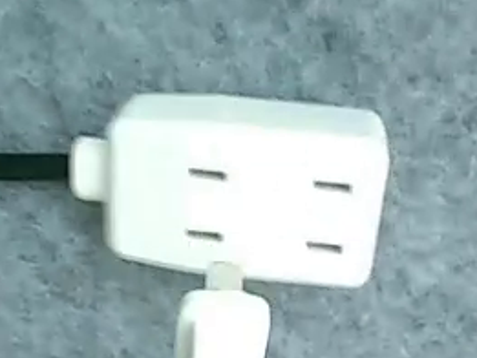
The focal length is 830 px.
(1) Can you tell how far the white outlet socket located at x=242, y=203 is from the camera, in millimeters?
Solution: 162 mm
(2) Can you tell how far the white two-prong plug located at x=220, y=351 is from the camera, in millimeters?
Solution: 133 mm
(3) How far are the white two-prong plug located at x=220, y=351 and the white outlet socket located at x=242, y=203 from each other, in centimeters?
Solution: 4.0 cm
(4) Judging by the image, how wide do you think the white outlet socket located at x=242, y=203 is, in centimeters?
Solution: 3.2 cm
